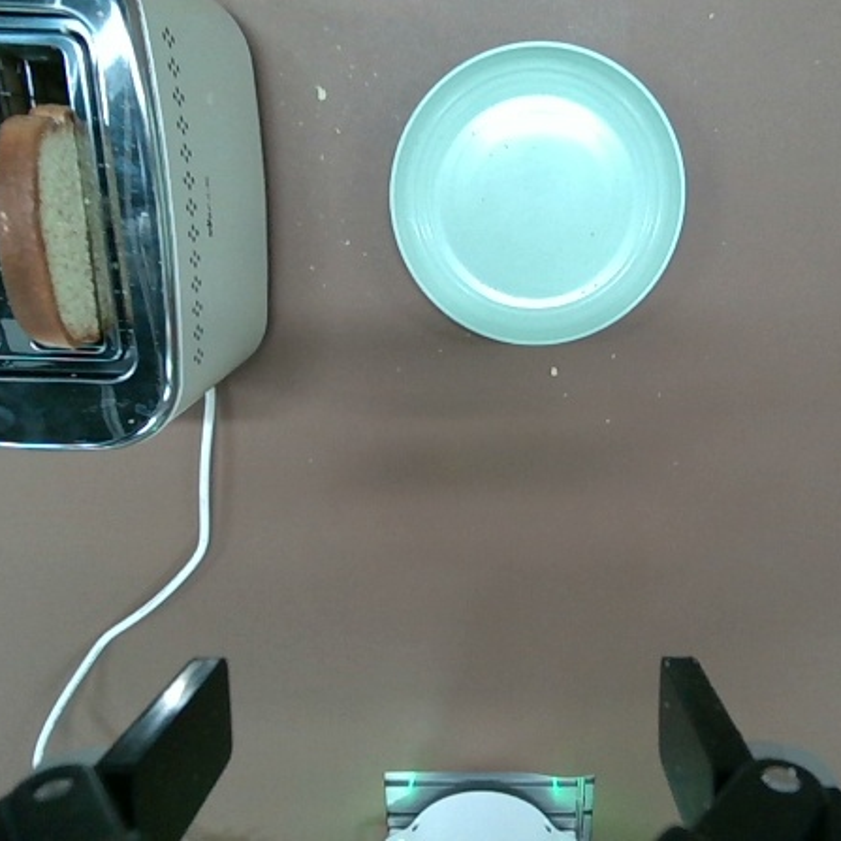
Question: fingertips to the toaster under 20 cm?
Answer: no

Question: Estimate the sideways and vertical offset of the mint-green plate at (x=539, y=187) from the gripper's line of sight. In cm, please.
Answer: right by 4.1 and up by 17.7

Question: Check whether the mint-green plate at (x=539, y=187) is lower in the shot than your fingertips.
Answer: no

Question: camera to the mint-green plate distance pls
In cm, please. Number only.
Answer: 50.4

